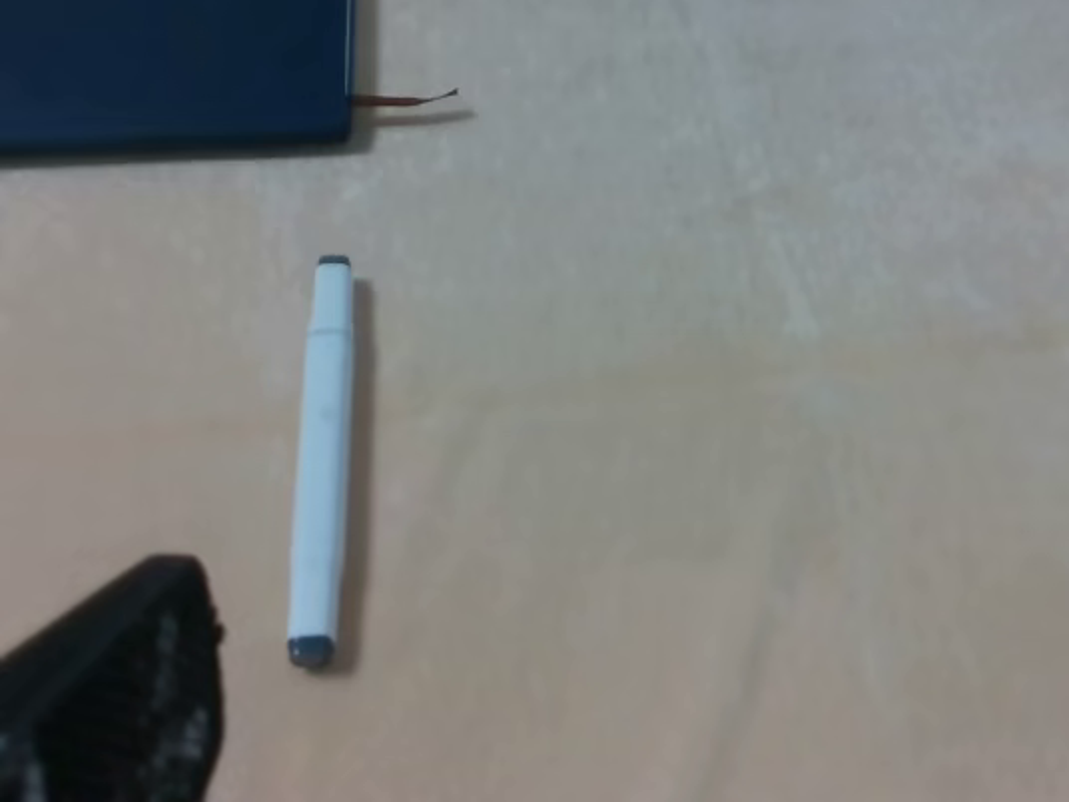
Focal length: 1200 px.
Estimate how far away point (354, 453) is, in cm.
40.8
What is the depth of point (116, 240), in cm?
46.3
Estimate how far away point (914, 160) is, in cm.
50.3
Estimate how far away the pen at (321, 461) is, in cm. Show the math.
True size ≈ 1.6 cm
Endpoints: (298, 460), (347, 463)
Apparent size = √((347 - 298)² + (463 - 460)²) = 49 px
Distance = focal length · true size / apparent size = 1200 · 1.6 / 49 = 39.2 cm
